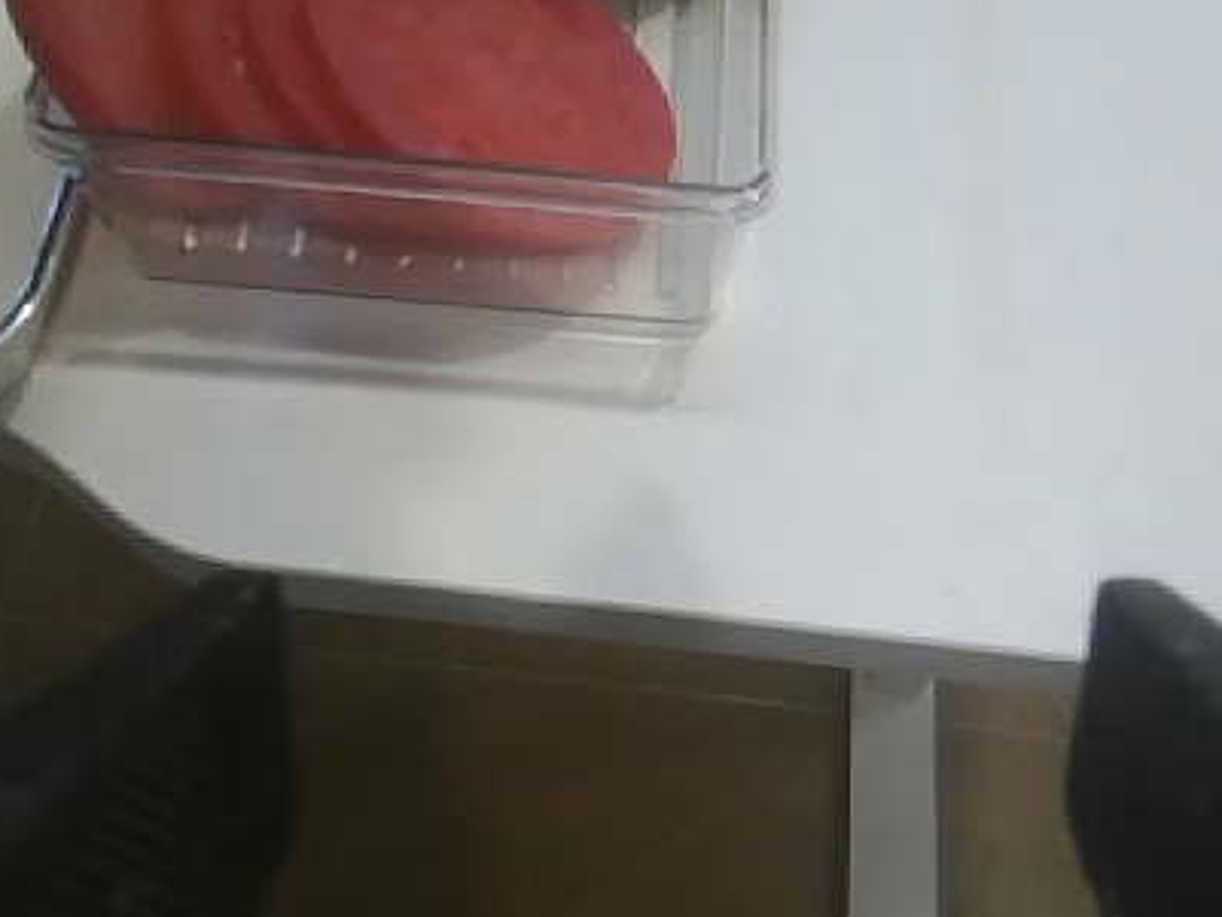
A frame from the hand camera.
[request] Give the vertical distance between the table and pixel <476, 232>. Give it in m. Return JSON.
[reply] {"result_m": 0.028}
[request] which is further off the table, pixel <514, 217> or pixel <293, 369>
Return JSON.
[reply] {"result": "pixel <514, 217>"}
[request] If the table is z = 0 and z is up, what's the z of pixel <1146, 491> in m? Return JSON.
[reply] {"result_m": 0.000}
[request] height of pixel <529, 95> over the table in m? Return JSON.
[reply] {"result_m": 0.032}
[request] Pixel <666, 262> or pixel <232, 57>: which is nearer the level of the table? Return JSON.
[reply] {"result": "pixel <666, 262>"}
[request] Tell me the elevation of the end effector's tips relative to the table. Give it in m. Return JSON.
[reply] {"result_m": 0.142}
